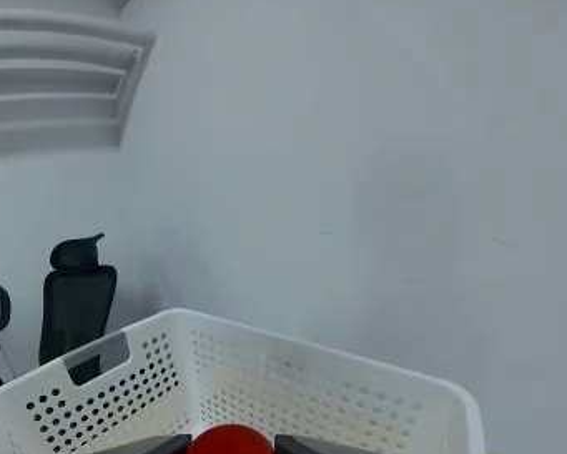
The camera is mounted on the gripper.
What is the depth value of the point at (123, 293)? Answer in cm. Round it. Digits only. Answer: 137
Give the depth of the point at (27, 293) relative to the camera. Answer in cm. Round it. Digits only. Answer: 89
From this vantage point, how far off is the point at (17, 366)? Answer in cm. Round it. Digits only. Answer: 75
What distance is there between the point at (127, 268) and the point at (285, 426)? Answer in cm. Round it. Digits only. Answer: 155
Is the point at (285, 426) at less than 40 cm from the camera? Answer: Yes
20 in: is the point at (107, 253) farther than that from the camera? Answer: Yes
